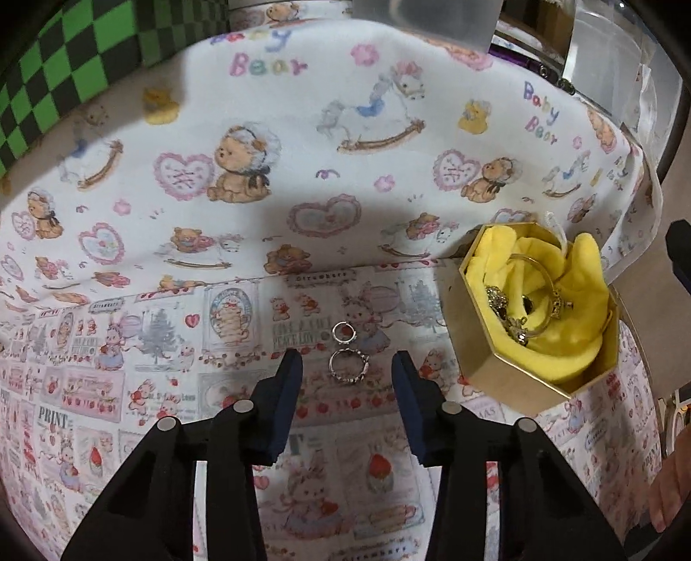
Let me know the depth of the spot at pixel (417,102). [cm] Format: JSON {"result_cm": 8.7}
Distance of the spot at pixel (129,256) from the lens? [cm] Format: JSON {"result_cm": 11.8}
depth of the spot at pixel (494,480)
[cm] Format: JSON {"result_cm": 9.9}
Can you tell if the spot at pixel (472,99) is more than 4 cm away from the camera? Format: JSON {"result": true}
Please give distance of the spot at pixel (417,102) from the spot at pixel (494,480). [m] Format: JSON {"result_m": 0.192}
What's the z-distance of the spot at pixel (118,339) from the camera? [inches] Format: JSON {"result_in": 5.2}
